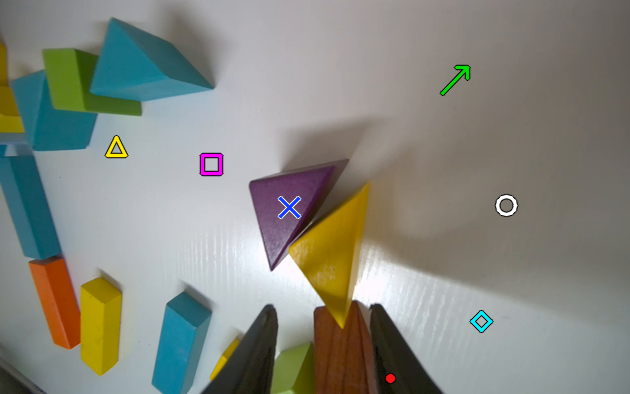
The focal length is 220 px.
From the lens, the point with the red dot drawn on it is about 3 in away.
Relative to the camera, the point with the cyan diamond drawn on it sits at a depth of 4 in.
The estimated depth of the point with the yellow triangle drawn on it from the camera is 6 in.
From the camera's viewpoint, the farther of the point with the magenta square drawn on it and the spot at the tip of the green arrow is the point with the magenta square drawn on it.
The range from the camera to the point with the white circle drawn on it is 4 in.
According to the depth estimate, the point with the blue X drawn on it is 4 in from the camera.
